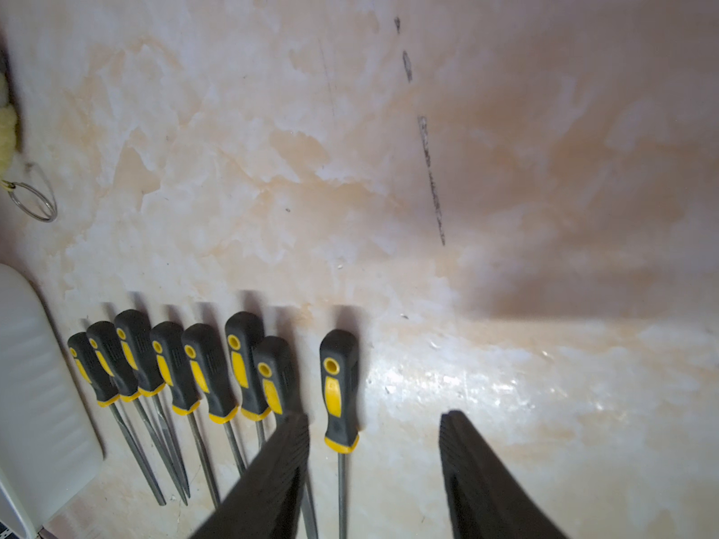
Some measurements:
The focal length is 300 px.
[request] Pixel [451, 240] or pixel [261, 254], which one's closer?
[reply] Pixel [451, 240].
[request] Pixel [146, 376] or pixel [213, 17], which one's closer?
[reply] Pixel [213, 17].
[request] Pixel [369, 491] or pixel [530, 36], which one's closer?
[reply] Pixel [530, 36].
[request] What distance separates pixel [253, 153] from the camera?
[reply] 137 millimetres.
